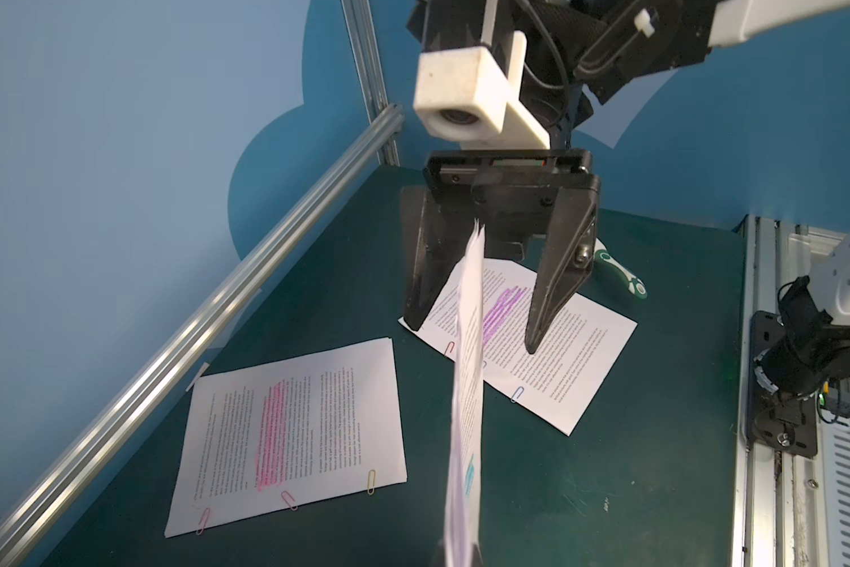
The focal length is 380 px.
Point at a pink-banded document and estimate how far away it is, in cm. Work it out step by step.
Position in the image: (294, 433)
Opposite edges: (180, 459), (399, 412)
Size in pixels = sqrt((399 - 180)^2 + (459 - 412)^2) = 224 px
Real size: about 29.1 cm
Distance = focal length * real size / size in pixels = 380 * 29.1 / 224 = 49.4 cm
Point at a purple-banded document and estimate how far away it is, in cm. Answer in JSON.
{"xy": [565, 352], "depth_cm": 55.0}
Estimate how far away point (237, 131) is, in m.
0.529
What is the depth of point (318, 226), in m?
0.710
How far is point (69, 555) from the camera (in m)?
0.442
